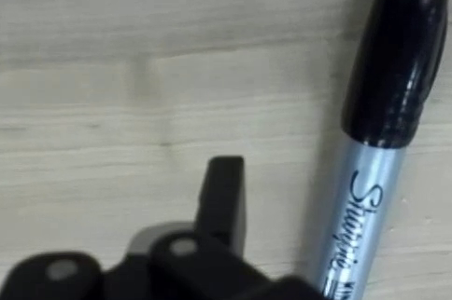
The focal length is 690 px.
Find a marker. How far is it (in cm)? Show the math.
Location: (400, 48)
Edges: (342, 127), (406, 148)
Size in pixels = √((406 − 342)² + (148 − 127)²) = 67 px
Physical size ≈ 2.0 cm
Distance = focal length × physical size / size in pixels = 690 × 2.0 / 67 = 20.6 cm
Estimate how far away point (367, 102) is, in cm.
19.9
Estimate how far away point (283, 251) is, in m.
0.25
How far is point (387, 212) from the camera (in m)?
0.24
